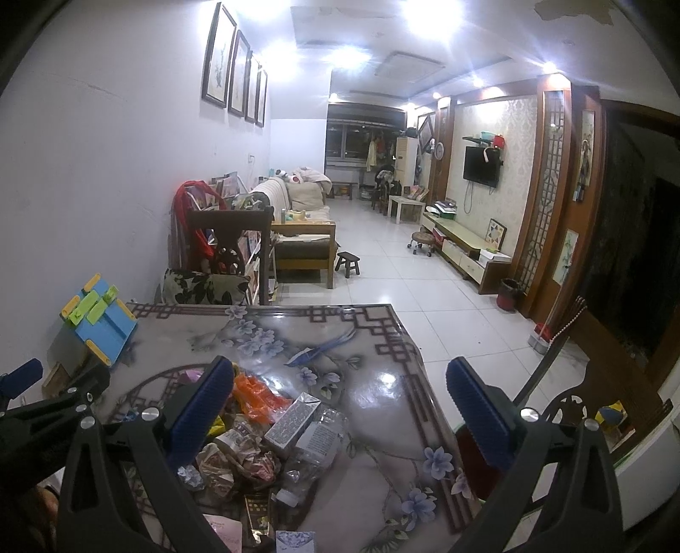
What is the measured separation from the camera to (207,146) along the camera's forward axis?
1293 millimetres

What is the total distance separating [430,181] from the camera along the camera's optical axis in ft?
13.91

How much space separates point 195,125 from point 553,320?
2853mm

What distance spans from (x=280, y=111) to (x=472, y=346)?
3.73 meters

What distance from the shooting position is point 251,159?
7.978 feet

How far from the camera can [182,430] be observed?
6.7cm

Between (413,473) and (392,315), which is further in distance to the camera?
(392,315)

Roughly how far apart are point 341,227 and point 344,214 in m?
0.98

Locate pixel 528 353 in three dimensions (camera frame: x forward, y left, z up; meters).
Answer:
(1.649, -1.513, -0.537)

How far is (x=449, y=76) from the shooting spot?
2.47m

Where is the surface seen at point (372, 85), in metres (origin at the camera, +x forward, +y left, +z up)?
(3.458, -0.552, 3.435)

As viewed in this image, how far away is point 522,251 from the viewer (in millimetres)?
2162

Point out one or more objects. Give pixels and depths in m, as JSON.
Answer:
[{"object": "bottle", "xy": [315, 446], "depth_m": 0.333}, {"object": "broom", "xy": [542, 335], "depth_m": 1.665}, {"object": "red bin", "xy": [510, 296], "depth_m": 2.133}, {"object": "grey box", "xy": [295, 418], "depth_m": 0.372}]

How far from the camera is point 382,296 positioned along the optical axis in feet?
7.67

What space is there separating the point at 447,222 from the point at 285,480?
3.74m

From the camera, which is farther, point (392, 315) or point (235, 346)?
point (392, 315)

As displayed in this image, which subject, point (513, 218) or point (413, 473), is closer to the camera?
point (413, 473)

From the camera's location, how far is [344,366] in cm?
55.6
